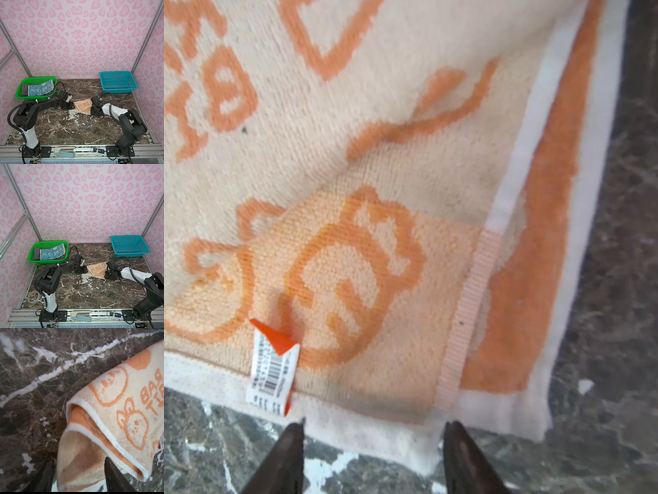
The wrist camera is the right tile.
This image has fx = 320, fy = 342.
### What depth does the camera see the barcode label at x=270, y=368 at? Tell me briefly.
11.5 cm from the camera.

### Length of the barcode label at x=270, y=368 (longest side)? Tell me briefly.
My estimate is 3.1 cm.

